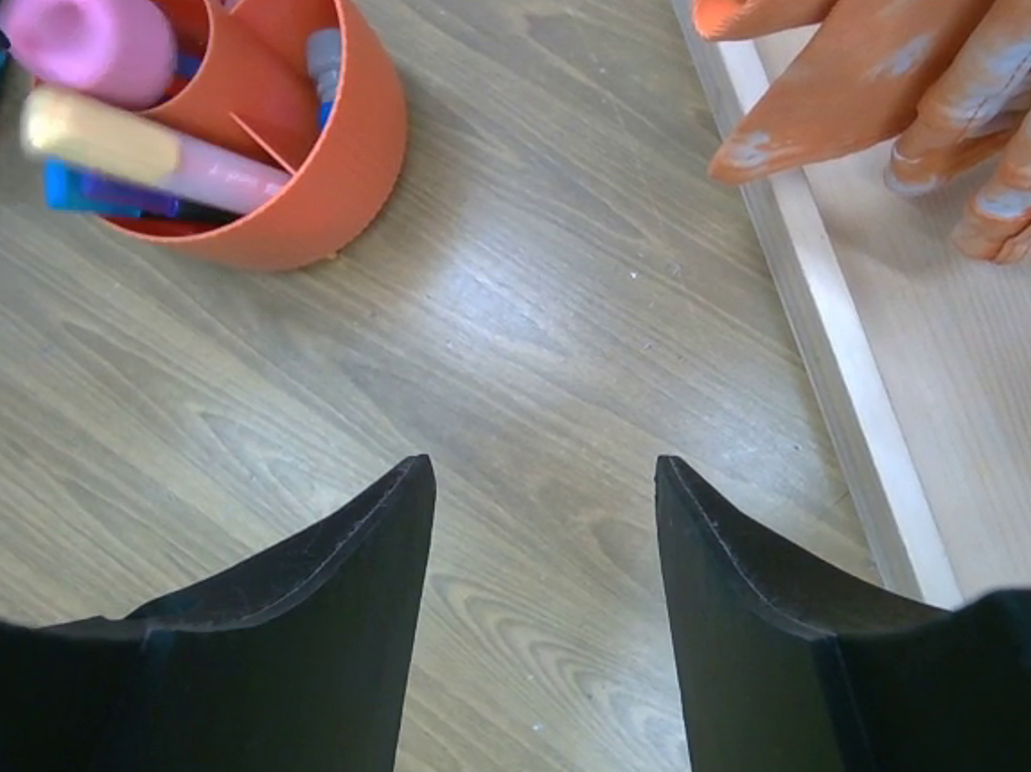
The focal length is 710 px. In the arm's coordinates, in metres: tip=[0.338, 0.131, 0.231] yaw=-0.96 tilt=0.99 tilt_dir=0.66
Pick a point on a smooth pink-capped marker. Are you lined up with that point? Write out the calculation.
Smooth pink-capped marker: pixel (85, 33)
Going straight down, the gripper lands at: (595, 466)
Offset right in the image ≈ -0.166 m
Offset up in the image ≈ 0.153 m
Image right, in the arm's axes = (cos(yaw), sin(yaw)) = (cos(-0.96), sin(-0.96)) = (0.574, -0.819)
Image up, in the arm's axes = (-sin(yaw), cos(yaw)) = (0.819, 0.574)
Move = offset right · image right + offset up · image up = -0.166 · (0.574, -0.819) + 0.153 · (0.819, 0.574) = (0.030, 0.224) m
Target = tip + move = (0.338, 0.131) + (0.030, 0.224) = (0.368, 0.355) m
Distance to move = √(0.030² + 0.224²) = 0.226 m
Lined up (within 0.02 m)? 0.226 ≥ 0.02, so no
